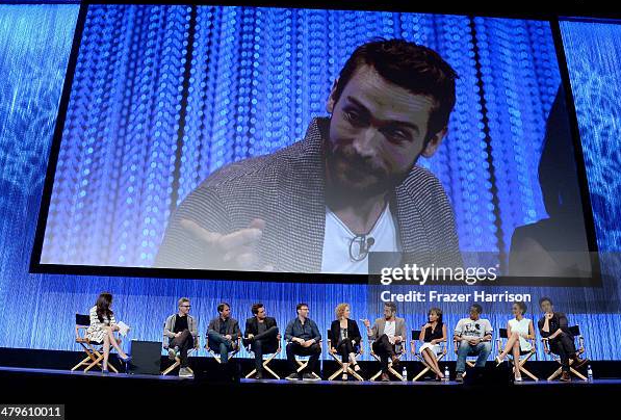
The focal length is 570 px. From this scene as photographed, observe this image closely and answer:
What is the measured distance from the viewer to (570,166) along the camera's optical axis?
614cm

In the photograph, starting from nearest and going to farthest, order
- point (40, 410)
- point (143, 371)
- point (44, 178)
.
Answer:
point (40, 410) → point (143, 371) → point (44, 178)

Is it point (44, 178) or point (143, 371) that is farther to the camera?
point (44, 178)

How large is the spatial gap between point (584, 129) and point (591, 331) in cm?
226

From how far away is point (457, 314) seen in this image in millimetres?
6118

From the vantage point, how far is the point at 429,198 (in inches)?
233

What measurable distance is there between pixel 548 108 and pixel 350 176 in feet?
7.80

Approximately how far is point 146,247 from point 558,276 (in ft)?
13.9

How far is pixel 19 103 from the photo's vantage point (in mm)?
6654

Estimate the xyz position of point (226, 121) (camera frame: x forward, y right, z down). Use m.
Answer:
(6.05, -0.89, -0.94)

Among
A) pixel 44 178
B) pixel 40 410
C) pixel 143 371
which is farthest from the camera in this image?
pixel 44 178

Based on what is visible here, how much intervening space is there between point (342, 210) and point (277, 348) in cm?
153

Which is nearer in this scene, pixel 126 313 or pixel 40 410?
pixel 40 410

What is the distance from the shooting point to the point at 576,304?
6.13m

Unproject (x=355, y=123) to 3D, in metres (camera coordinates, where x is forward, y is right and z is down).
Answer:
(5.94, 0.47, -0.91)

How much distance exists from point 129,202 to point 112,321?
48.2 inches

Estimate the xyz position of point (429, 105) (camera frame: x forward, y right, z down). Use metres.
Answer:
(6.09, 1.27, -1.12)

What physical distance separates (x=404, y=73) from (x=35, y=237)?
4231 mm

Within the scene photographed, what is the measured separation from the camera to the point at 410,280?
5.83m

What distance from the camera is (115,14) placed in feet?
21.3

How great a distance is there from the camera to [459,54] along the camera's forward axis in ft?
20.9

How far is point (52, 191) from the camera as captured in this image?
5.99 m

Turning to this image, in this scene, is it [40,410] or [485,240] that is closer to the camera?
[40,410]
